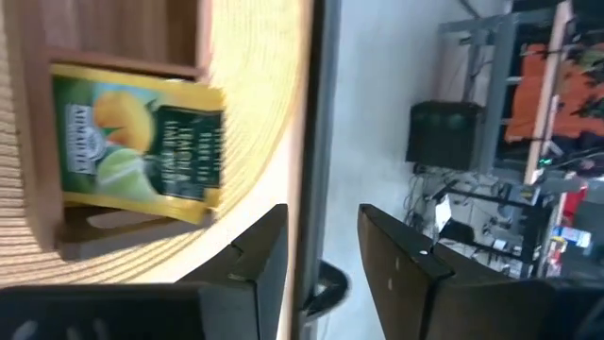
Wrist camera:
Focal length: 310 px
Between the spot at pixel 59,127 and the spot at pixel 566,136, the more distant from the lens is the spot at pixel 566,136.
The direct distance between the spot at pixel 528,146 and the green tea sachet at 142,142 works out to 2.67 m.
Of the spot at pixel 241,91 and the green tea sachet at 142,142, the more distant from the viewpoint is the spot at pixel 241,91.
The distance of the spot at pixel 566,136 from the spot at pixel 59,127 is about 3.12 m.
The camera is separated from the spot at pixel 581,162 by 2.36 m.
